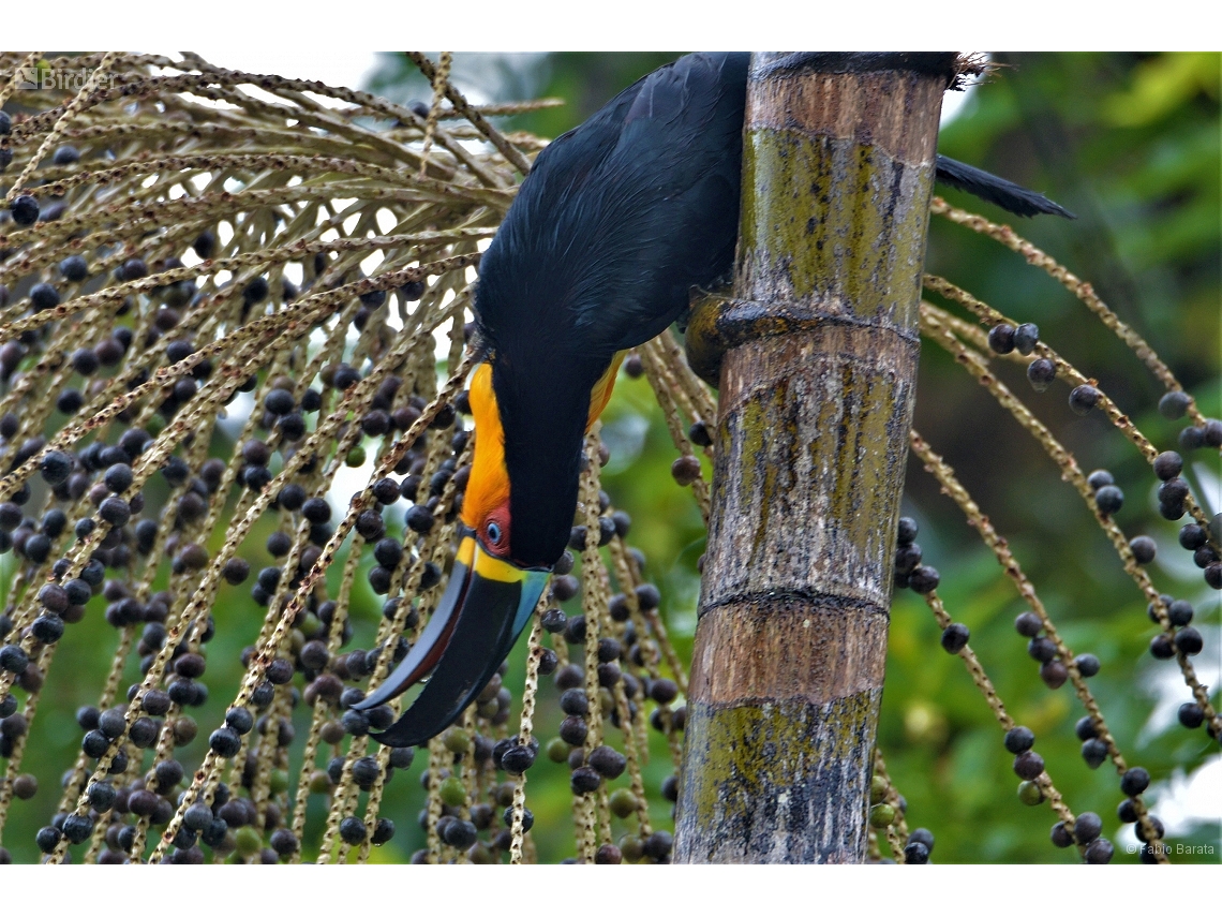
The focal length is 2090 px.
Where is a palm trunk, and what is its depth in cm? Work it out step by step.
Position in the image: (809, 457)
Opposite edges: (766, 861), (852, 60)
Size in pixels = √((852 - 766)² + (861 - 60)²) = 806 px
True size ≈ 34.6 cm
Distance from the camera = focal length · true size / size in pixels = 2090 · 34.6 / 806 = 89.7 cm
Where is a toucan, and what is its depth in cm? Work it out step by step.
Position in the image: (577, 333)
Opposite edges: (376, 739), (733, 54)
Size in pixels = √((733 - 376)² + (739 - 54)²) = 772 px
True size ≈ 39.8 cm
Distance from the camera = focal length · true size / size in pixels = 2090 · 39.8 / 772 = 107.7 cm
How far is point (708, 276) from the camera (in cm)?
109.7
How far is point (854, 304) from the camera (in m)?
0.91
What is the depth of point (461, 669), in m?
0.99
